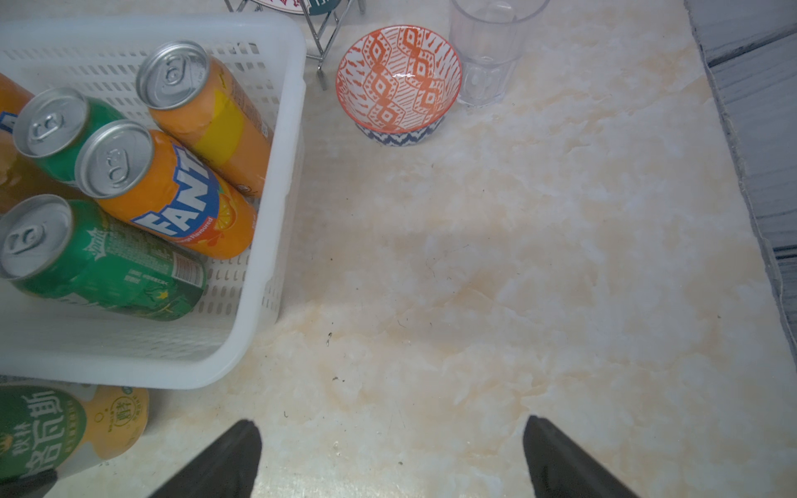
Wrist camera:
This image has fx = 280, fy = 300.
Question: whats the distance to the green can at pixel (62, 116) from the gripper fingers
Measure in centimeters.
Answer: 28.3 centimeters

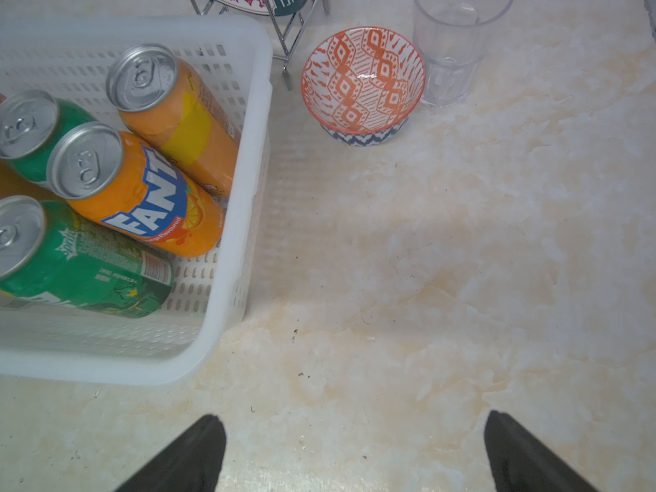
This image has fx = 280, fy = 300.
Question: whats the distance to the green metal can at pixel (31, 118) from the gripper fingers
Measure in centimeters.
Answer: 28.5 centimeters

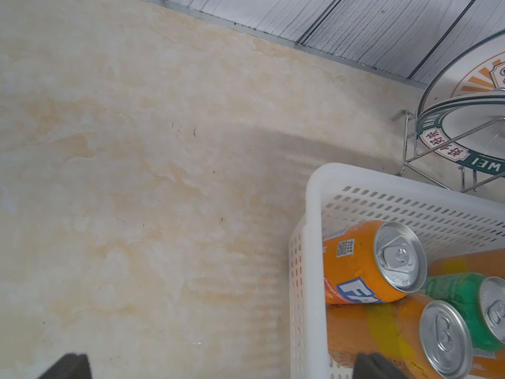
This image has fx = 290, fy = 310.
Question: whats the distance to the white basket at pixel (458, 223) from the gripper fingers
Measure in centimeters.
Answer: 36.2 centimeters

